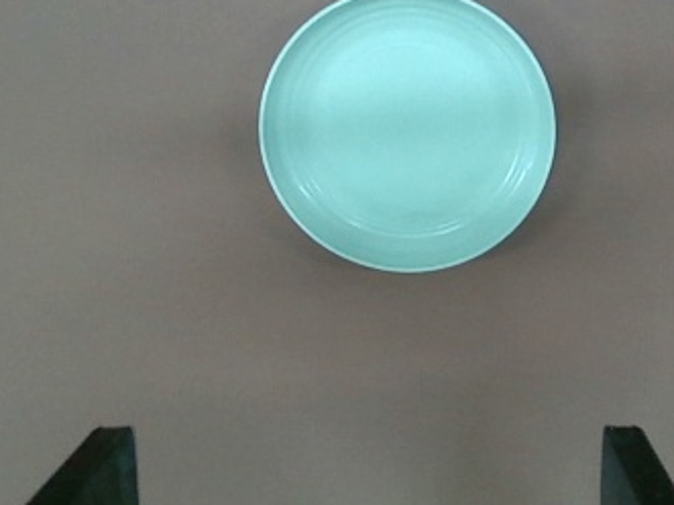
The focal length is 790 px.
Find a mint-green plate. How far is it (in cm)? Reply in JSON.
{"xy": [408, 115], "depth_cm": 54.6}
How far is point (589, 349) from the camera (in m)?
0.597
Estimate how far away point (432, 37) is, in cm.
53.1
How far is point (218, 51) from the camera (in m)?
0.543
